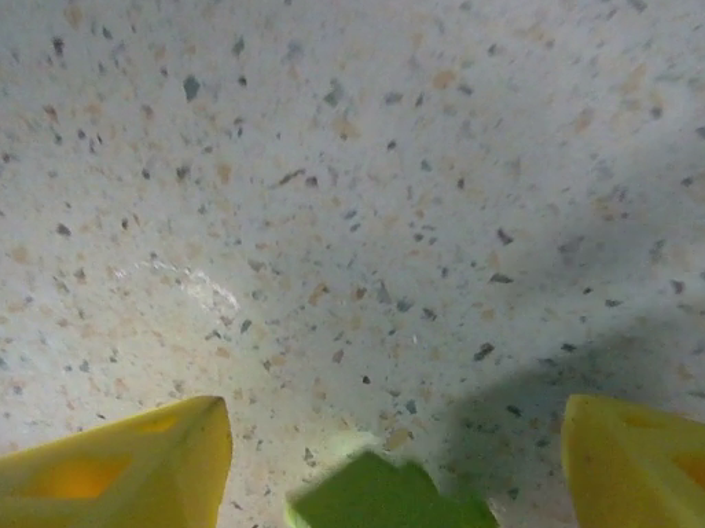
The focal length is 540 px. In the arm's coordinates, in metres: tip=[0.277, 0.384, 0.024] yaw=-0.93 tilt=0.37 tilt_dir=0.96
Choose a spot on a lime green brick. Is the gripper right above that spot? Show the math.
Lime green brick: at (392, 510)
Where the gripper would land: (400, 397)
Gap right in the image ~ -0.001 m
Gap up in the image ~ -0.014 m
Image right, in the arm's axes = (cos(yaw), sin(yaw)) = (cos(-0.93), sin(-0.93)) = (0.598, -0.802)
Image up, in the arm's axes = (-sin(yaw), cos(yaw)) = (0.802, 0.598)
Move = gap right * image right + gap up * image up = -0.001 * (0.598, -0.802) + (-0.014) * (0.802, 0.598) = (-0.012, -0.008) m
Target = tip + move = (0.277, 0.384) + (-0.012, -0.008) = (0.265, 0.376) m
Length of the move = sqrt((-0.012)**2 + (-0.008)**2) = 0.014 m
Lined up (within 0.02 m)? 0.014 < 0.02, so yes
